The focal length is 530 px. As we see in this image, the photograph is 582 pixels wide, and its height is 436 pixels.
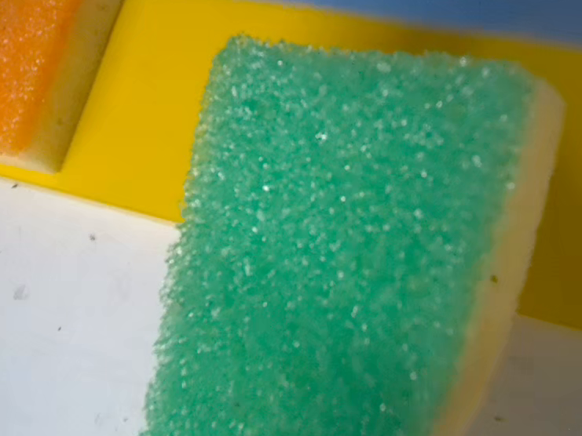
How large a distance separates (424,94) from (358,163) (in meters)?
0.02

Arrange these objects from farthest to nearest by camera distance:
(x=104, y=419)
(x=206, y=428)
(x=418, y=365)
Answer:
1. (x=104, y=419)
2. (x=206, y=428)
3. (x=418, y=365)

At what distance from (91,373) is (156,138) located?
0.07 metres

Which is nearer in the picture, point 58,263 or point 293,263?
point 293,263

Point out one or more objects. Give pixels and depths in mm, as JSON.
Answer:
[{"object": "green sponge", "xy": [340, 259], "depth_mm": 96}]

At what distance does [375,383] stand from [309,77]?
0.06m

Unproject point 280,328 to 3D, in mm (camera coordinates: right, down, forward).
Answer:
(-1, 19, 102)

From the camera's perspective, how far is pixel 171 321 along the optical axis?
11.7 cm

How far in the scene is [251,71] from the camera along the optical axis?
4.37 inches

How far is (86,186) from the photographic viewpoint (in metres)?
0.18

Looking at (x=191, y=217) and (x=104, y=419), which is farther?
(x=104, y=419)

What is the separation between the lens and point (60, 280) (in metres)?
0.19

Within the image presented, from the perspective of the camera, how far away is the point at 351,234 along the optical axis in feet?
0.32

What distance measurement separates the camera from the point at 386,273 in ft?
0.30

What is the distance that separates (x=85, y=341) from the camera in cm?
18.3

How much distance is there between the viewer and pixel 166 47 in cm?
18.6

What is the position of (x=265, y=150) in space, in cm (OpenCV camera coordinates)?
(-0.4, -1.3, 10.7)

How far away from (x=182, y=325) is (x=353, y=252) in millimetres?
41
